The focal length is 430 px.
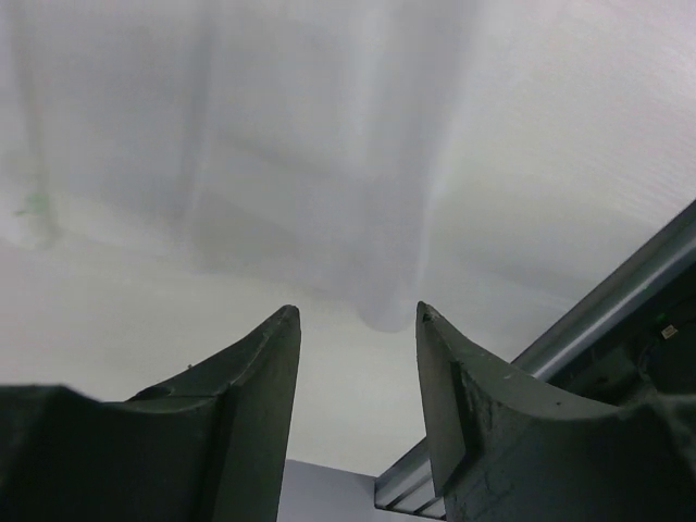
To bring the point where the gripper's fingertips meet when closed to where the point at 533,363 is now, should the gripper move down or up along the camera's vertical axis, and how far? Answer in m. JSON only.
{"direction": "down", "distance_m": 0.038}

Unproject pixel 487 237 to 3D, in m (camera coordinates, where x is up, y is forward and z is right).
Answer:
(0.010, 0.183, 0.058)

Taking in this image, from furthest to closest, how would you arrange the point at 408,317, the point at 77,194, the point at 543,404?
1. the point at 408,317
2. the point at 77,194
3. the point at 543,404

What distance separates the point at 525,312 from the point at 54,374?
0.28 m

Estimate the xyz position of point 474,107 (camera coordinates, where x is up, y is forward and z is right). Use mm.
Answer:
(53, 144, 41)

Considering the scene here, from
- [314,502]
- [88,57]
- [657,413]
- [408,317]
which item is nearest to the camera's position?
[657,413]

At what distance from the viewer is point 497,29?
0.13 m

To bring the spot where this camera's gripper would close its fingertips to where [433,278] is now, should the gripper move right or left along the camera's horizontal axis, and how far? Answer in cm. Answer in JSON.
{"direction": "right", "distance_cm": 3.7}

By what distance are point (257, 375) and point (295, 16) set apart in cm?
10.5

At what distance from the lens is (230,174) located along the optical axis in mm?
165

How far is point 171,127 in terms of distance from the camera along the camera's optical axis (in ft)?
0.50

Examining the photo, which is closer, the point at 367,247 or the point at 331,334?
the point at 367,247

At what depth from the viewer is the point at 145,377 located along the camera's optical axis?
0.866 ft

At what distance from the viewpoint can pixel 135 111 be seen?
0.15 meters

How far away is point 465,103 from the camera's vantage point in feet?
0.47

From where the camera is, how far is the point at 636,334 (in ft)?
0.69

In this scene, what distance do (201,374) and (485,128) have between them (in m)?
0.12

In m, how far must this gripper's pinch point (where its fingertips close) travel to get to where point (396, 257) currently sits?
0.05

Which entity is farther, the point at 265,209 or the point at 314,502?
the point at 314,502

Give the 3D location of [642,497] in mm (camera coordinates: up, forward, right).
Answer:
(-20, 35, 24)

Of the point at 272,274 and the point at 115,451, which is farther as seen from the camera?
the point at 272,274

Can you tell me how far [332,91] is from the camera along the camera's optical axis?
0.467ft

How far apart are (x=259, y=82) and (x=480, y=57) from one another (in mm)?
72

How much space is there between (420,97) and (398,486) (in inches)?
13.25

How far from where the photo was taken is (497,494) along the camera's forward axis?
0.218 feet

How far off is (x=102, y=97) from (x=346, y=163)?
8.7 cm

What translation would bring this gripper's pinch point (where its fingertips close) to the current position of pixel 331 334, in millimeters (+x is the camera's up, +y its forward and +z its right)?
(-20, 80, -13)
